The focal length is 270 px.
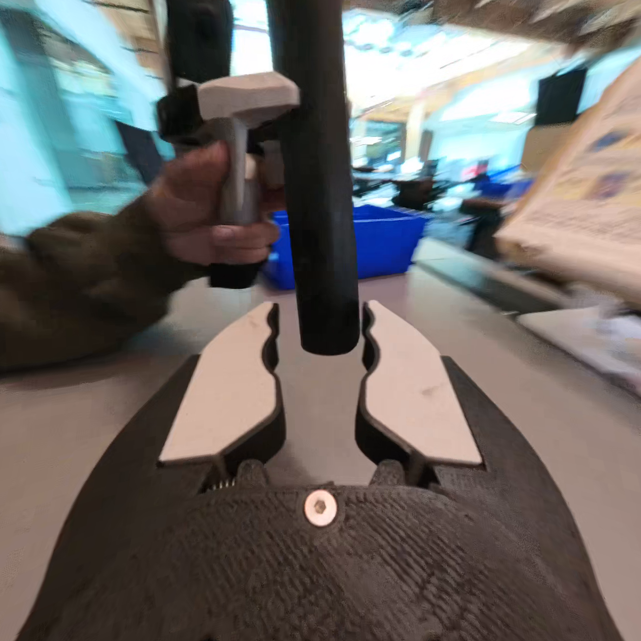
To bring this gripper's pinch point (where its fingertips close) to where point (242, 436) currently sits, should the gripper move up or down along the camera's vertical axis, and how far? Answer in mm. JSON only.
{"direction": "down", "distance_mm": 37}

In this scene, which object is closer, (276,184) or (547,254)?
(276,184)

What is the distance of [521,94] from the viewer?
4.736m

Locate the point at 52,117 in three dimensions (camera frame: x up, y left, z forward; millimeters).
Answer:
(2880, 3794, 3813)

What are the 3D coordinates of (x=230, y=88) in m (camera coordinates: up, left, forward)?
(0.102, 0.040, 0.118)

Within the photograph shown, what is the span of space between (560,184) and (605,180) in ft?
0.124

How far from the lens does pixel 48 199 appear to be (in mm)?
3798

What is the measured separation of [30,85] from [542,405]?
620.1cm

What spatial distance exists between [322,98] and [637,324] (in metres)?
0.495

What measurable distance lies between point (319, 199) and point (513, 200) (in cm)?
200.4

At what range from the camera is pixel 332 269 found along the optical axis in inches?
5.08

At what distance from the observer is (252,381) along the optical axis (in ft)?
0.268

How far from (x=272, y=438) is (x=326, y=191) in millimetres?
103

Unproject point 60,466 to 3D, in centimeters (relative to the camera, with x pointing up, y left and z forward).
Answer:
(-9.4, 16.8, 17.4)

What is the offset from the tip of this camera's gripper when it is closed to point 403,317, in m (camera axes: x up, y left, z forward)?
(-0.005, -0.114, 0.225)

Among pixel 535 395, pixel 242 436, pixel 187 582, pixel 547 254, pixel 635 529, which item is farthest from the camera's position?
pixel 547 254

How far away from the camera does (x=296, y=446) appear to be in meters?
0.194

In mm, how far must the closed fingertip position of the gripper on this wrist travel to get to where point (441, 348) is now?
219

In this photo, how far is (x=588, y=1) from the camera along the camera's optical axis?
4.274 metres

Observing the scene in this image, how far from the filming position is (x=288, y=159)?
0.123 m

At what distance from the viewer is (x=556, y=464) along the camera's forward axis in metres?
0.191

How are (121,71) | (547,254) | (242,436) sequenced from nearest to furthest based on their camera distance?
(242,436) → (547,254) → (121,71)

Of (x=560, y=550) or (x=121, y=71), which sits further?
(x=121, y=71)

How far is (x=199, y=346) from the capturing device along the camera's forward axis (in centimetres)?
29.3

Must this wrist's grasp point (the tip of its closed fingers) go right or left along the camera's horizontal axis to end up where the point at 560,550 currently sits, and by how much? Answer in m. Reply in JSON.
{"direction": "right", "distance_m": 0.043}

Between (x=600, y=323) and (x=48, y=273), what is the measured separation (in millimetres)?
620

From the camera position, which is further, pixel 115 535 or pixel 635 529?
pixel 635 529
